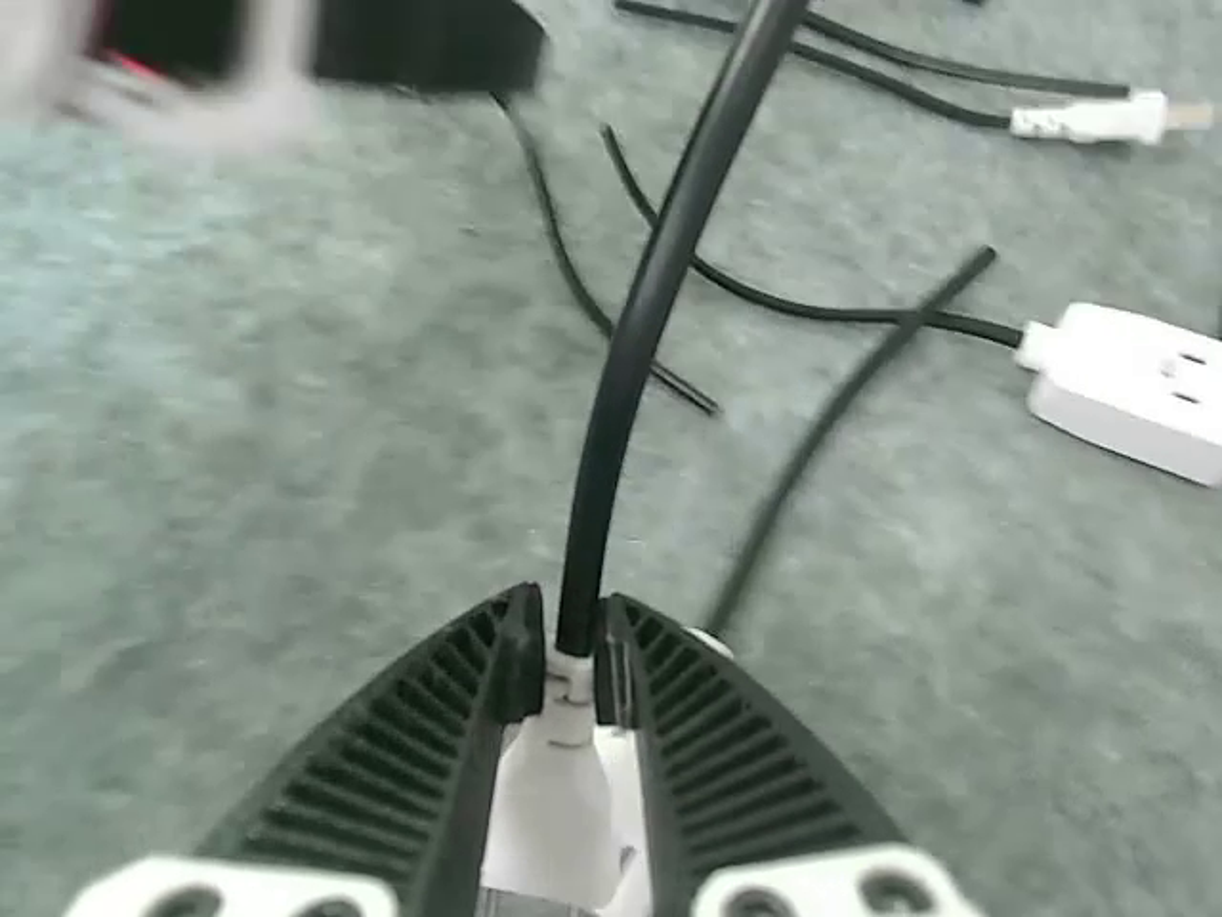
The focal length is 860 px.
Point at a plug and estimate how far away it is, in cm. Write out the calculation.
Position in the image: (1127, 381)
Opposite edges: (1108, 447), (1154, 320)
Span in the image = √((1154 − 1108)² + (447 − 320)²) = 135 px
Actual span ≈ 3.4 cm
Depth = focal length × actual span / span in the image = 860 × 3.4 / 135 = 21.7 cm
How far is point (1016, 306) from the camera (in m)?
0.242
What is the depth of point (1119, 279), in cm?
24.9
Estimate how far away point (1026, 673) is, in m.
0.200
